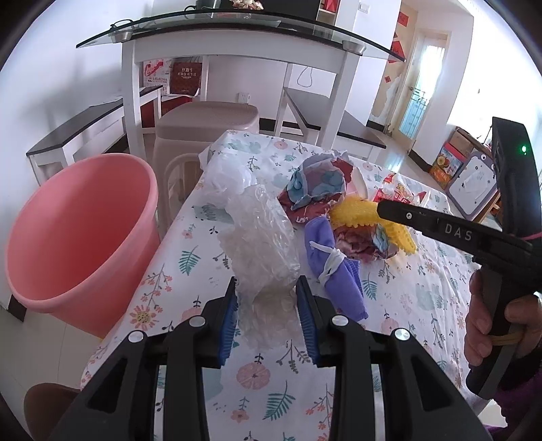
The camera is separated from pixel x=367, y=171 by 35 cm.
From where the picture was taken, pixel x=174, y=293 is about 15 cm away.
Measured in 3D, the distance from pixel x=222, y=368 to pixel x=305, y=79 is 169 cm.
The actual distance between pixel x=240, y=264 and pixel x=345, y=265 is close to 10 cm.
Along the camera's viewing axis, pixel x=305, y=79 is 125 cm out.
